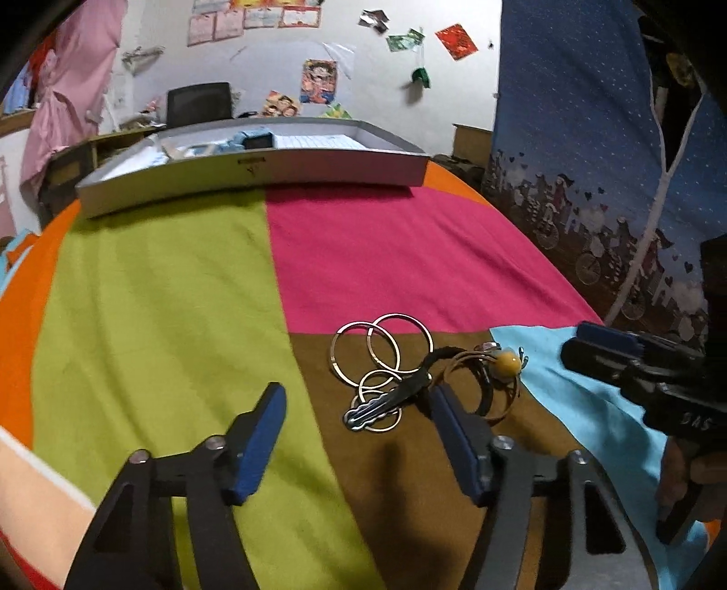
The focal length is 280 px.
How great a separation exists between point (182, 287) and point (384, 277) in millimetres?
144

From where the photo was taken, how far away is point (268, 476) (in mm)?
113

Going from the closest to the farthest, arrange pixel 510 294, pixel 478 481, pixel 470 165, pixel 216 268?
pixel 478 481, pixel 216 268, pixel 510 294, pixel 470 165

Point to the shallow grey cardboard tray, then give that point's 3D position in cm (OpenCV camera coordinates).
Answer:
(255, 175), at (-8.4, -11.4, 19.4)

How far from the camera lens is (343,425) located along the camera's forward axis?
13.7 cm

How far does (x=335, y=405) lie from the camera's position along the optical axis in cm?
14.5

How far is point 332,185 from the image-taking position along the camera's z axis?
0.23m

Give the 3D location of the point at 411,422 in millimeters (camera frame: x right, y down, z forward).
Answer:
(29, 58, 144)

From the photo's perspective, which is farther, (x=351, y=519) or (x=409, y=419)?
(x=409, y=419)

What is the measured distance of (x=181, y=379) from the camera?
135mm

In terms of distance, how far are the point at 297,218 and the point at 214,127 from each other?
30.4cm

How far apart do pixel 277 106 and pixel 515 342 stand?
209.6 cm

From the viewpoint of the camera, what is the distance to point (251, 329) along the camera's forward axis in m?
0.16

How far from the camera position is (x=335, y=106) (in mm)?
1599

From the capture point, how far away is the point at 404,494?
11.3 cm

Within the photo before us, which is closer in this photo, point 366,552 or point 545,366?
point 366,552

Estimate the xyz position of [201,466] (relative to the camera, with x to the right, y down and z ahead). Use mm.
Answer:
(-44, 42, 61)

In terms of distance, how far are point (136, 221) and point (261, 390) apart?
180 mm
